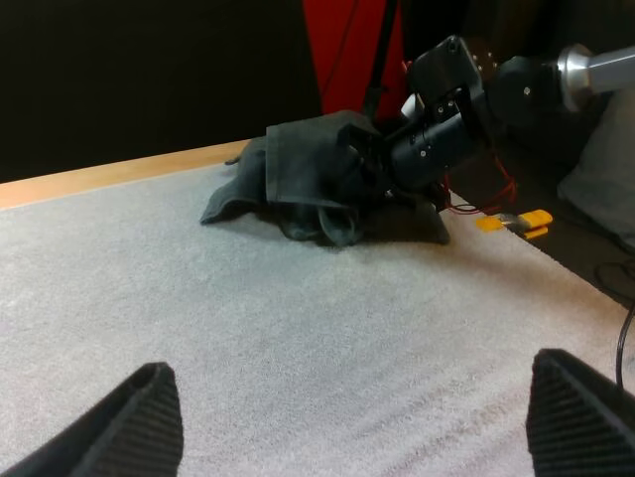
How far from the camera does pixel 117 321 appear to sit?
0.579 metres

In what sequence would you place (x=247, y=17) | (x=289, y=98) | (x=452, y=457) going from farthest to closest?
(x=289, y=98) > (x=247, y=17) > (x=452, y=457)

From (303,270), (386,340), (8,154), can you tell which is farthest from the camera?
(8,154)

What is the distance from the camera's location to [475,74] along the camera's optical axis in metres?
0.555

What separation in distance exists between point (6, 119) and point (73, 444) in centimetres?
104.6

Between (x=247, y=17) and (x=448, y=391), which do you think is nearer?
(x=448, y=391)

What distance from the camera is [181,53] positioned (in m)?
1.094

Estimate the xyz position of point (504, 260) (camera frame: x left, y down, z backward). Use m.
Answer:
(-0.218, 0.015, -0.757)

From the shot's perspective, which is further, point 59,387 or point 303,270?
point 303,270

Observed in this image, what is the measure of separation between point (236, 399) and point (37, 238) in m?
0.308

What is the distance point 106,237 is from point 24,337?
0.165 meters

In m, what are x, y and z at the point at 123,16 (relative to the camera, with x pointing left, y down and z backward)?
(0.337, -0.380, -0.995)

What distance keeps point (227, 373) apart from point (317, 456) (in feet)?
0.377

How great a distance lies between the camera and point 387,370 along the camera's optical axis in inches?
22.73

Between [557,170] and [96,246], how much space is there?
4.135ft

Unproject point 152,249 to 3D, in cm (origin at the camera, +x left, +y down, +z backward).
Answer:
(19.8, 0.1, -67.4)

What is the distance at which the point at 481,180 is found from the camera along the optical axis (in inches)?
57.04

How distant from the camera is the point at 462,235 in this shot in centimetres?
79.3

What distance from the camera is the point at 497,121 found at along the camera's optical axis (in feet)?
1.839

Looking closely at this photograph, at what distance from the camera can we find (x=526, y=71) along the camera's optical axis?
525mm

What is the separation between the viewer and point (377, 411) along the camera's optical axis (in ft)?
1.756

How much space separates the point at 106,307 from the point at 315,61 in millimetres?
911

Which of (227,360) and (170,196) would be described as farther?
(170,196)
